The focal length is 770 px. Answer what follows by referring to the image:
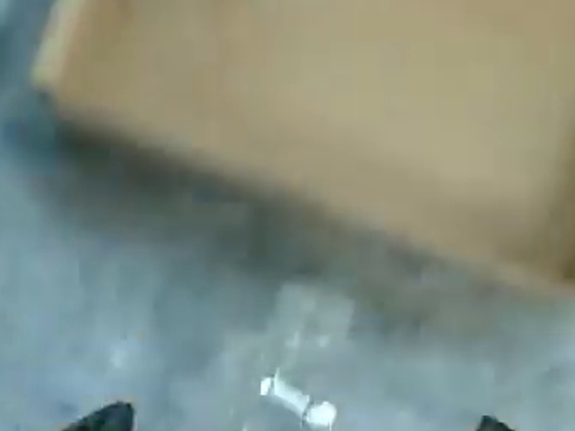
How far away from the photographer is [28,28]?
0.21 m

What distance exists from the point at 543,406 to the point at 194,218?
0.11 meters

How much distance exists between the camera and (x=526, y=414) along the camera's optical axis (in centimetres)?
21.1

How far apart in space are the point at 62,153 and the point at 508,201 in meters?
0.12

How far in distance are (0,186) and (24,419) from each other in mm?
62

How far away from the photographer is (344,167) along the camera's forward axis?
21.2cm

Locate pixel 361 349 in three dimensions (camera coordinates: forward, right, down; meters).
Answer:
(0.208, 0.020, 0.036)

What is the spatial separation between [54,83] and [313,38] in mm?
79

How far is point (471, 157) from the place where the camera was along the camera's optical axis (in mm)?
217

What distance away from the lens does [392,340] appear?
209 millimetres

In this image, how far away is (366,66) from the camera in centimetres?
21.6

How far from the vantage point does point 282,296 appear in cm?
20.7

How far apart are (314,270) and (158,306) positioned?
0.141 feet

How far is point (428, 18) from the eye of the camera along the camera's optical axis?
0.721 feet

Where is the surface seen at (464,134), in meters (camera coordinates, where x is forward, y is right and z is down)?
(0.217, 0.047, -0.021)

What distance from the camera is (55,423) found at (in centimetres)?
19.6

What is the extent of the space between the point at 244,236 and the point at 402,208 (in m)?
0.04

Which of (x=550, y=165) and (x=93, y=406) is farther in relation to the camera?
(x=550, y=165)

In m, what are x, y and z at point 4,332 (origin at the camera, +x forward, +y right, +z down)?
(0.197, -0.075, 0.031)
